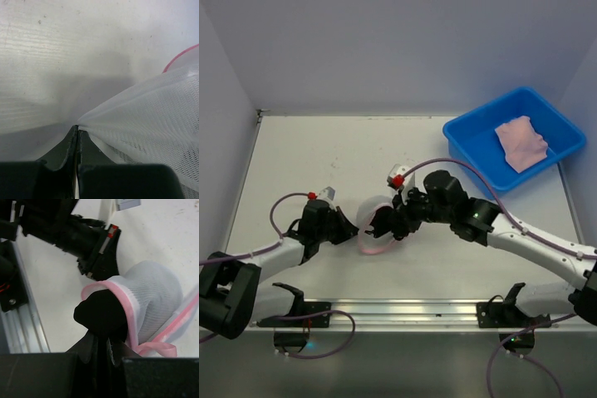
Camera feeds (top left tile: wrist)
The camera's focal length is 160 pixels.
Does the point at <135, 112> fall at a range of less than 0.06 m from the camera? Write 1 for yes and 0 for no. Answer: 0
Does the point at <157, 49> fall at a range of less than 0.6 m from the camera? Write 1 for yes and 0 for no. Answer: 1
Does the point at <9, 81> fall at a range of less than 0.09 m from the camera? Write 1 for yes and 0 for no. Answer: 0
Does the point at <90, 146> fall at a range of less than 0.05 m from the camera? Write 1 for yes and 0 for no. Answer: 0
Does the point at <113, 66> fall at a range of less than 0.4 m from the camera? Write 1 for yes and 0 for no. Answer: 1
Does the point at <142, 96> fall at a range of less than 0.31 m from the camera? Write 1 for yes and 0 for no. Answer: 1
